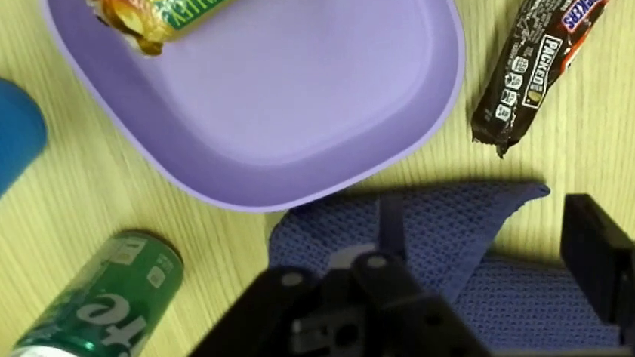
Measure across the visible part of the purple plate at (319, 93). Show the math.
Actual size ≈ 19.4 cm
Edge pixels: (66, 58), (464, 58)
Size in the image = 464 - 66 = 398 px
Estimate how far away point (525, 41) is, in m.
0.272
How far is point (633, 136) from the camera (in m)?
0.311
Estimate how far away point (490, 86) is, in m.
0.292
